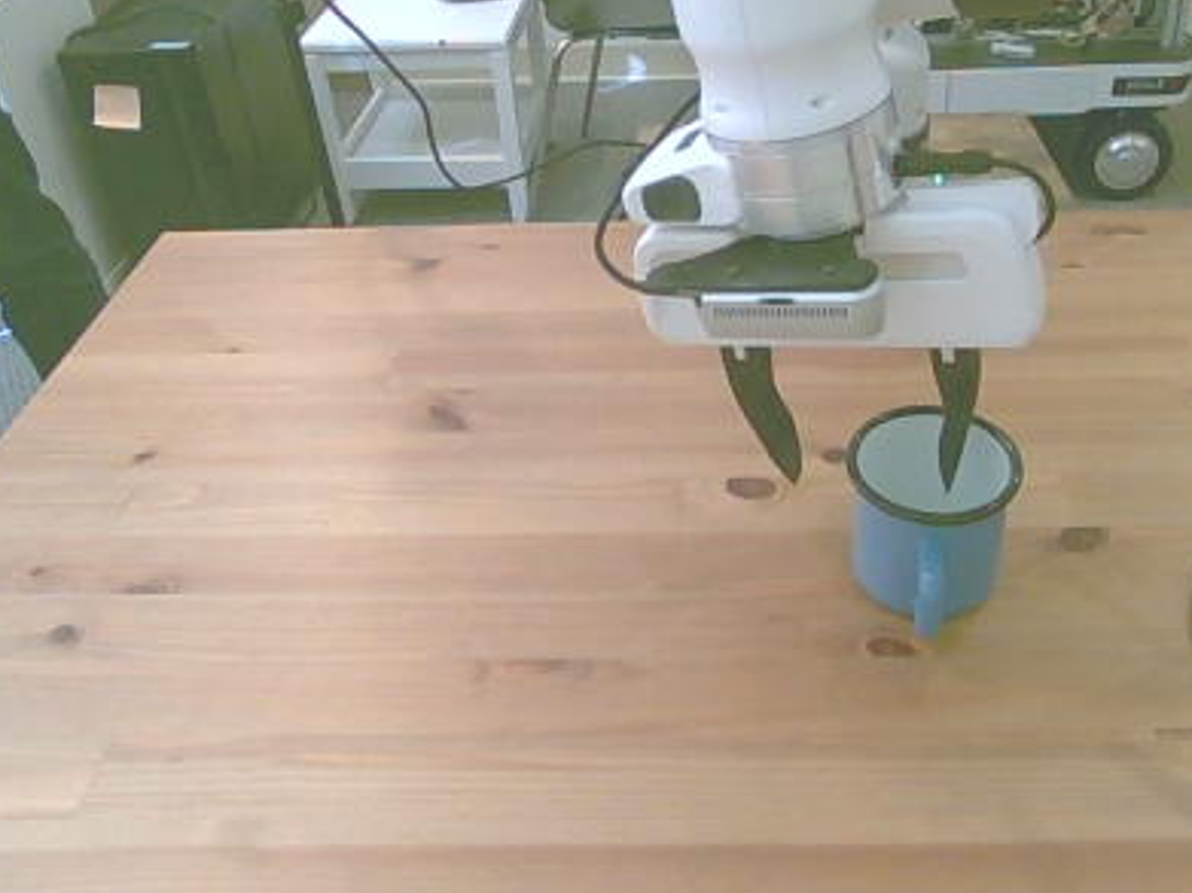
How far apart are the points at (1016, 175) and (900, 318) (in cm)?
8.8
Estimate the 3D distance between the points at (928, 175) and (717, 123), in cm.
9.7
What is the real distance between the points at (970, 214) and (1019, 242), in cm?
2.8
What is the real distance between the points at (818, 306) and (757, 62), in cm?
13.8
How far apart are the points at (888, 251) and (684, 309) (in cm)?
11.5
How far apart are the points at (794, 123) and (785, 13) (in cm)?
4.8
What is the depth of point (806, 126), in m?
0.506
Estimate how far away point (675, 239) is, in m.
0.580
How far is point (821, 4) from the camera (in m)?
0.483
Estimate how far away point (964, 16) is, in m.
0.558
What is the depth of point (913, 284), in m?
0.557
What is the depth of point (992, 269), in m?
0.537
